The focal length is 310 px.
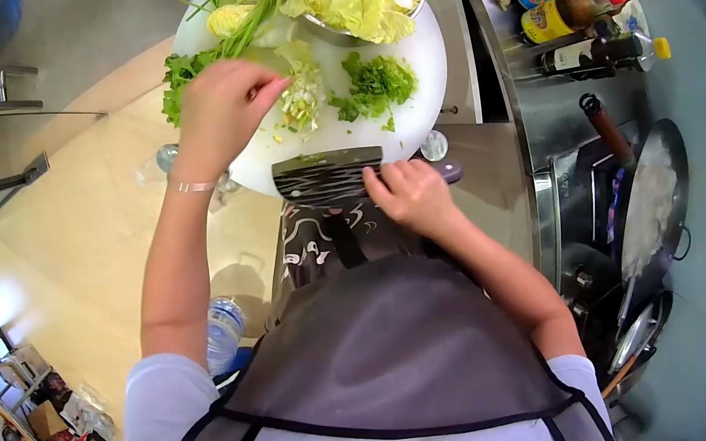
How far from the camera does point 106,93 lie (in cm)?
92.6

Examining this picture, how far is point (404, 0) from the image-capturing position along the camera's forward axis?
0.931 feet

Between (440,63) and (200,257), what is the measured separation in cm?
42.1

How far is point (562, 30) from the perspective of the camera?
0.340 metres

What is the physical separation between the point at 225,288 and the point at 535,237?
1262 mm

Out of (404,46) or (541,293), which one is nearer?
(541,293)

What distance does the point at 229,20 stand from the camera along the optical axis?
310 mm

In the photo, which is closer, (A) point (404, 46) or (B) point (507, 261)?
(B) point (507, 261)

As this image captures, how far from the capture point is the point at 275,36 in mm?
332

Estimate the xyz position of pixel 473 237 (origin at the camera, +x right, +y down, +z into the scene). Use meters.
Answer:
(0.148, 0.022, 0.353)

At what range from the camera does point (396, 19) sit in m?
0.281

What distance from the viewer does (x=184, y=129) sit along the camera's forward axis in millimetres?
220

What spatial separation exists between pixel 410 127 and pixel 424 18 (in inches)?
6.94

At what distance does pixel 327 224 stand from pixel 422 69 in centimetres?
29.2

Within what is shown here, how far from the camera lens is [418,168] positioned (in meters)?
0.347

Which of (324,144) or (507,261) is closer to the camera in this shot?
(507,261)

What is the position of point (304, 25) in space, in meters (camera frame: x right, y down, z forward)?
(-0.062, -0.273, 0.363)

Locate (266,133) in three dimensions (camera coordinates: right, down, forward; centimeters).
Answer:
(-12.1, -12.2, 40.9)

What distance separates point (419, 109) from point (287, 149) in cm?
20.4

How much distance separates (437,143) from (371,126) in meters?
0.125

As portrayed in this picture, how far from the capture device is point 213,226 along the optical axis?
45.62 inches
